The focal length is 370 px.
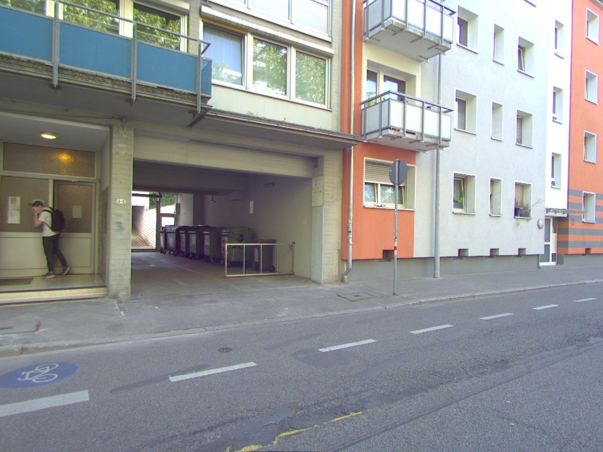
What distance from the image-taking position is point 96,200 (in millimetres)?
9134

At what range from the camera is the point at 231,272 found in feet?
34.4

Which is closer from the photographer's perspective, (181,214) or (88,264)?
(88,264)

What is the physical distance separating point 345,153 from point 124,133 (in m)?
5.63

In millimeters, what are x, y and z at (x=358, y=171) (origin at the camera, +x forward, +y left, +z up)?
(10564, -1595, 1482)

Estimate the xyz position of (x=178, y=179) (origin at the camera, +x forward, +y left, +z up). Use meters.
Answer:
(13.02, 4.39, 1.58)

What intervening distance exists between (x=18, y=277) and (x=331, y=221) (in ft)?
25.1

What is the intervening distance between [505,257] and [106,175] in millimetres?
14512

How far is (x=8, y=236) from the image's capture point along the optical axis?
27.1 ft

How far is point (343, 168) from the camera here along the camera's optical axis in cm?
1033

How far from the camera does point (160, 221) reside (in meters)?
20.9

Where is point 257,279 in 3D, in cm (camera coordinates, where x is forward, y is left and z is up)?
(976, 118, -136)

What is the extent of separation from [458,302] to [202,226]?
1093cm

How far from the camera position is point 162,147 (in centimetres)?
828

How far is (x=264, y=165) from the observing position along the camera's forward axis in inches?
383

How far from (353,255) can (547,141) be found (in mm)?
11815

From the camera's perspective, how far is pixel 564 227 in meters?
17.5

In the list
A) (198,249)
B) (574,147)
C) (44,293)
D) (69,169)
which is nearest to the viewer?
(44,293)

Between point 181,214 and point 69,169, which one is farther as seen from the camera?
point 181,214

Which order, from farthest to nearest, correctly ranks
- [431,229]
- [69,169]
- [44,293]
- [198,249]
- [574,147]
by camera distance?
1. [574,147]
2. [198,249]
3. [431,229]
4. [69,169]
5. [44,293]

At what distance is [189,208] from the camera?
1907 centimetres

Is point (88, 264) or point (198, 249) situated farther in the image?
point (198, 249)

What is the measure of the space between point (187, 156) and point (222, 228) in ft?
16.8
